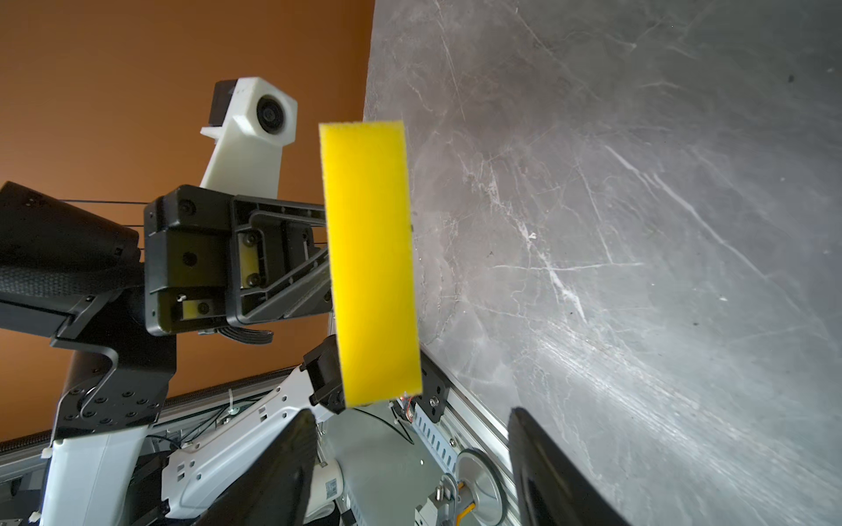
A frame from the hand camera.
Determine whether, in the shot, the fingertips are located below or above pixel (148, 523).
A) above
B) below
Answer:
A
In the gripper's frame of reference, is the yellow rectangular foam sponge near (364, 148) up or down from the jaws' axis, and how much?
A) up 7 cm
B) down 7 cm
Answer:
A
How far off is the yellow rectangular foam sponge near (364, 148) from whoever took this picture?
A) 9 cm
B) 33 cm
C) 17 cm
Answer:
A
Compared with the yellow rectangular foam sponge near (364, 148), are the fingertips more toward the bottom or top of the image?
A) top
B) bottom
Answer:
B
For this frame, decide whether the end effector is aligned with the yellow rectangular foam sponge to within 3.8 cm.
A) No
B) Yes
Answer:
A
